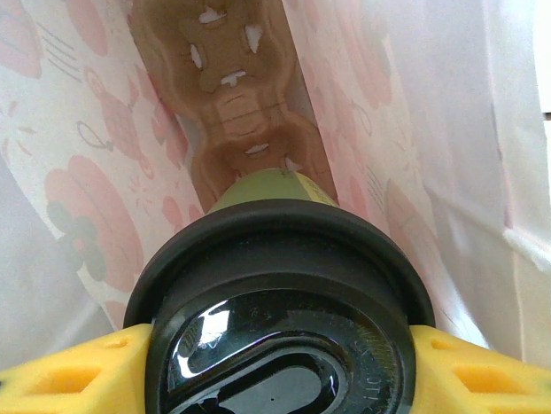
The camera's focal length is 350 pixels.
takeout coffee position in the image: (281, 288)
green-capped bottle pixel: green-capped bottle not found
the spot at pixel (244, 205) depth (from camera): 86 millimeters
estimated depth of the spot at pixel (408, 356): 78 millimeters
